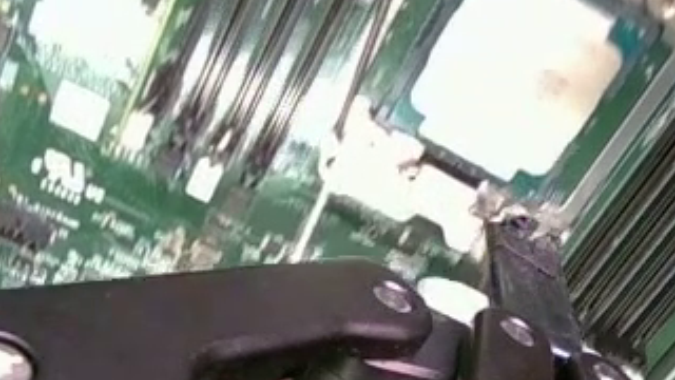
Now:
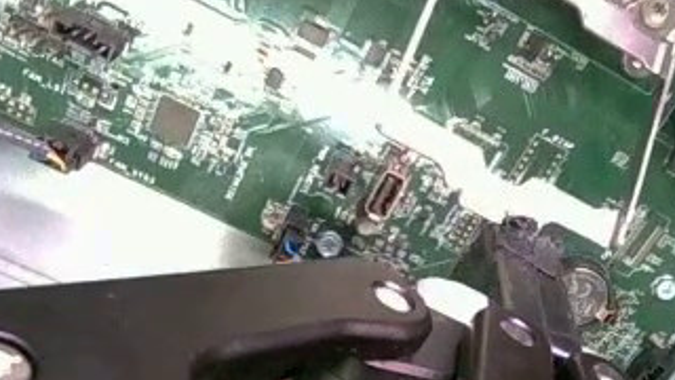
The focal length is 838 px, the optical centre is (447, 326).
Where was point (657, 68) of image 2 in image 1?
hidden
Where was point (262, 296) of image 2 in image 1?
on the gripper
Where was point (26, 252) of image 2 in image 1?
out of view
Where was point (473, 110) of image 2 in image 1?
hidden
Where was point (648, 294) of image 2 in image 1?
out of view
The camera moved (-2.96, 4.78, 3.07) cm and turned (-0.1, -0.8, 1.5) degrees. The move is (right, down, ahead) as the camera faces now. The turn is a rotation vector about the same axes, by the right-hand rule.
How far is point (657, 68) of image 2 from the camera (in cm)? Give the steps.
Same point in image 1: hidden, so can't triangulate
Depth by eye ≈ 21.5 cm
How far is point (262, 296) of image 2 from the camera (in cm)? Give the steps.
Same point in image 1: it moves with the camera, so can't triangulate
Depth by eye ≈ 10.0 cm
